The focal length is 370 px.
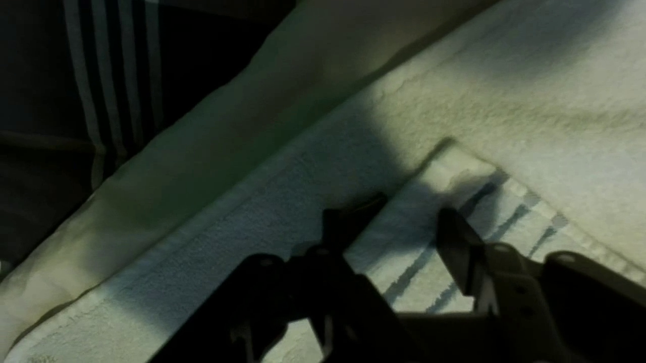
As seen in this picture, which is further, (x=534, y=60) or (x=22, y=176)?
(x=22, y=176)

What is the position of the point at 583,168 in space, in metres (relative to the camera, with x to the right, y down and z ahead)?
(0.123, -0.007, 0.177)

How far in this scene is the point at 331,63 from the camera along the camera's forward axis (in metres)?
0.156

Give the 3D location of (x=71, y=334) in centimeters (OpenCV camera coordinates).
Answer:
(-13.2, 7.8, 19.3)

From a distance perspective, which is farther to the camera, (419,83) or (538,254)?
(538,254)

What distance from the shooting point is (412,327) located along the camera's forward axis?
91mm

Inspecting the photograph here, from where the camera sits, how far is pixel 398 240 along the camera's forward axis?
18.4 cm

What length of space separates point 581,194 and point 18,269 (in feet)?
0.940

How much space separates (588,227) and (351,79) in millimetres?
146

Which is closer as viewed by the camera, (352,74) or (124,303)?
(352,74)

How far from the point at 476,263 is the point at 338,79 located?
0.299 ft

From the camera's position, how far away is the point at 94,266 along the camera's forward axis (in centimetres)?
18.3

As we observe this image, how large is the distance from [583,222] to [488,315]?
0.129 metres

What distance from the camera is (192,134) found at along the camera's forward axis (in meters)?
0.166

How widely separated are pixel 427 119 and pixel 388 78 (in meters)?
0.026

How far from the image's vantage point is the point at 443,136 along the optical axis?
16.7 centimetres

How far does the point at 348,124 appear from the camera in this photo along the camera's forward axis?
15.9 cm

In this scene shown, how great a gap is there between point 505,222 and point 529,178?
0.024 metres

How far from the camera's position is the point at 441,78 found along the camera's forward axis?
6.20 inches

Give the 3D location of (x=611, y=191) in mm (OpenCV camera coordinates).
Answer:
(142, 4, 184)

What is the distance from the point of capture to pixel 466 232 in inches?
5.58
